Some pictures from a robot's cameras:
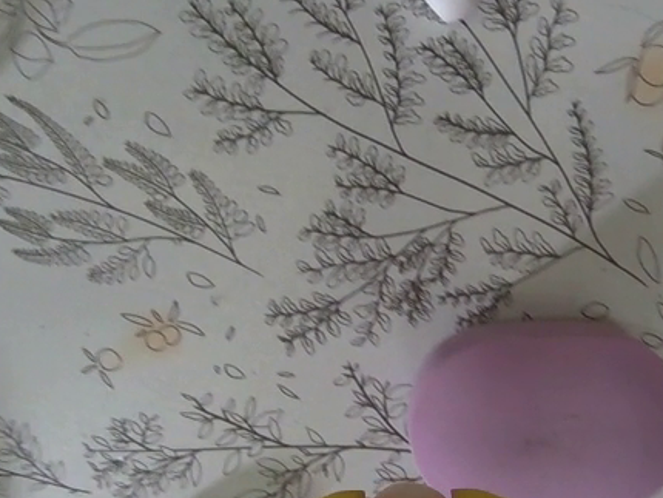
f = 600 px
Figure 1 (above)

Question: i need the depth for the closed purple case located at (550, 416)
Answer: Around 11.5 cm

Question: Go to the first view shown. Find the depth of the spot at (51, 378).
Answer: Around 15.5 cm

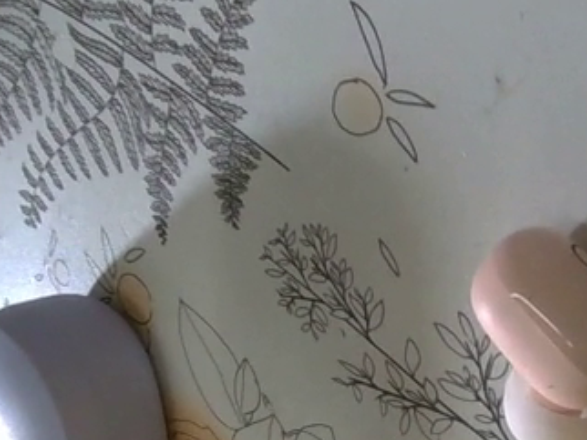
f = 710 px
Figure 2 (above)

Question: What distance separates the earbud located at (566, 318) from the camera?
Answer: Around 7.7 cm

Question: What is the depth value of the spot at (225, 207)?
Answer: Around 12.1 cm

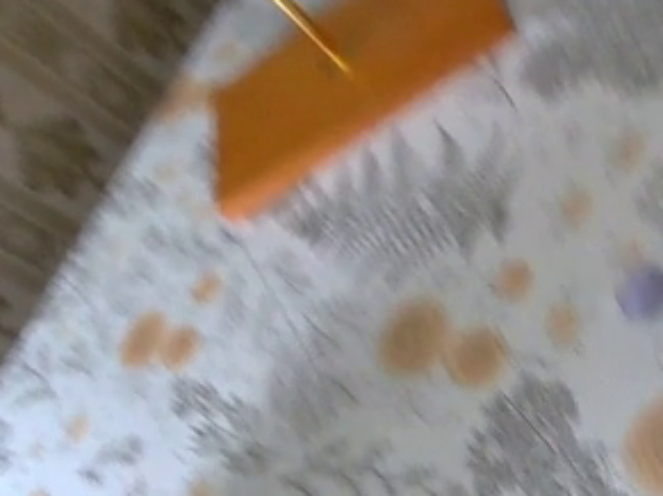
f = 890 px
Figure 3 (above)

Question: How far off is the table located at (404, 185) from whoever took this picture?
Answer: Around 48.5 cm

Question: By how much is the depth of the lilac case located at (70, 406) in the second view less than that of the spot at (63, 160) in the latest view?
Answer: 63.8 cm

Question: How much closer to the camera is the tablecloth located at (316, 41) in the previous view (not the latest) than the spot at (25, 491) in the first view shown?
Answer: 5.7 cm

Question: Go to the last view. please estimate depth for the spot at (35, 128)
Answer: Around 74.9 cm

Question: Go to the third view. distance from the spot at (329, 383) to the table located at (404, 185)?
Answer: Around 11.6 cm

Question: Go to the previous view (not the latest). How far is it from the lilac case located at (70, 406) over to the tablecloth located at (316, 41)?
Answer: Around 7.7 cm

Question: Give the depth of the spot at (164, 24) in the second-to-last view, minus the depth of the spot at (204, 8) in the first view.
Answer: -2.1 cm

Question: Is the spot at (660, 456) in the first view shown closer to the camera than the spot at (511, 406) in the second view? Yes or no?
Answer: No

